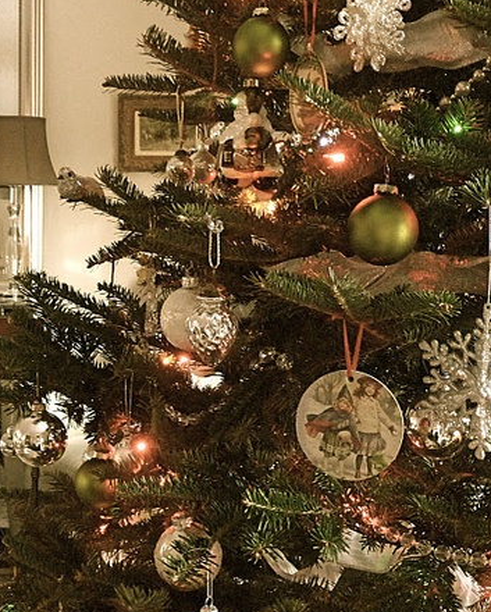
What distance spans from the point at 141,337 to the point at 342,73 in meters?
0.38

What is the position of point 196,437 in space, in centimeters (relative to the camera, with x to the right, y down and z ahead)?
(-5, 14, 93)

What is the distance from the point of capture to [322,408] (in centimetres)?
73

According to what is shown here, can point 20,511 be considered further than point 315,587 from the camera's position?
Yes

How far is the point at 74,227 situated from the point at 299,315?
2044 millimetres

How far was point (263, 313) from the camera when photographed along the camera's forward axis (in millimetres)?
925

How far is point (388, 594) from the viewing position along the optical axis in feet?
2.73

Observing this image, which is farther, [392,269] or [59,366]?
[59,366]

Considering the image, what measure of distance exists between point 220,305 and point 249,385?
0.10 meters

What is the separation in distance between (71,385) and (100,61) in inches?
80.8

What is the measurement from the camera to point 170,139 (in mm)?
2885

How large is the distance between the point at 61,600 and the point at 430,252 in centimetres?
51

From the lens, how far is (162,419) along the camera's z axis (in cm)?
92

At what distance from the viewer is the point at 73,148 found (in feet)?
9.40

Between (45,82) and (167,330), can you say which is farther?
(45,82)

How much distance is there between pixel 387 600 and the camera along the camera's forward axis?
33.0 inches

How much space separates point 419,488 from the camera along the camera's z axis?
2.70 ft

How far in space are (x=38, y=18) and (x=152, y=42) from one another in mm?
1963

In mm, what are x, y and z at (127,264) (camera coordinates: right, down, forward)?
(-377, -131, 2849)

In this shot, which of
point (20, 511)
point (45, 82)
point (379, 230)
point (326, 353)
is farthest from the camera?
point (45, 82)

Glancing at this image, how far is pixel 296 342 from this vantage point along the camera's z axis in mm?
904

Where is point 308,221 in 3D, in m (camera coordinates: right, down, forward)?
(0.06, -0.08, 0.83)

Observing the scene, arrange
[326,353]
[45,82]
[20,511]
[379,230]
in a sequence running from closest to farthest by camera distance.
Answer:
1. [379,230]
2. [326,353]
3. [20,511]
4. [45,82]
